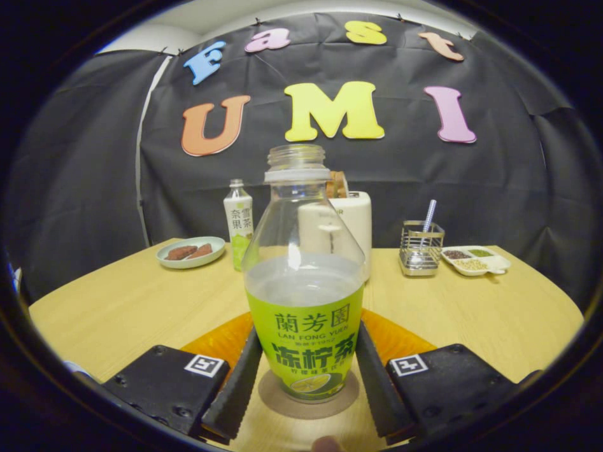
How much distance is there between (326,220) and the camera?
9.8cm

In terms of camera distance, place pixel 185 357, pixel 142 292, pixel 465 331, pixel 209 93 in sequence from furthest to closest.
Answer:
pixel 209 93
pixel 142 292
pixel 465 331
pixel 185 357

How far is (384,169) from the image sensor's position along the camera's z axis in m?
0.59

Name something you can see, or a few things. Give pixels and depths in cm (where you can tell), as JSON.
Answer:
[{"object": "wire holder", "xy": [421, 249]}, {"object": "divided dish", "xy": [475, 259], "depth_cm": 34.1}, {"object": "uncapped juice bottle", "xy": [305, 301], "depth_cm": 8.4}, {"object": "white toaster", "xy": [353, 228]}, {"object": "plate", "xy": [191, 253]}, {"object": "round coaster", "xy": [309, 410]}]

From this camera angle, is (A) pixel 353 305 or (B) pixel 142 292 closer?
(A) pixel 353 305

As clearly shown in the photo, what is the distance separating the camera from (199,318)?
0.26 meters

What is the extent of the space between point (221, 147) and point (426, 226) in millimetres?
720

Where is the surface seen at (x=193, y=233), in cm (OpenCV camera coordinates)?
(-44.4, 3.3, 76.3)

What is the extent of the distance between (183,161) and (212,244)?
1.451 ft

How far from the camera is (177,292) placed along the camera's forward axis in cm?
32.8

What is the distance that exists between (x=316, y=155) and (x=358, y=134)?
0.60m

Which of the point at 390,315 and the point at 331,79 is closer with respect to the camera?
the point at 390,315

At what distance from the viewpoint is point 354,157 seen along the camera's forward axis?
0.60m

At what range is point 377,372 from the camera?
0.06 meters

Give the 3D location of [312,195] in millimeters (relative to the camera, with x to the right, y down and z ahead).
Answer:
(5, -17, 99)

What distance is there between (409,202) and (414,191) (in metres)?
0.04

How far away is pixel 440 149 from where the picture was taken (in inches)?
20.41

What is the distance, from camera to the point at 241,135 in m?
0.65
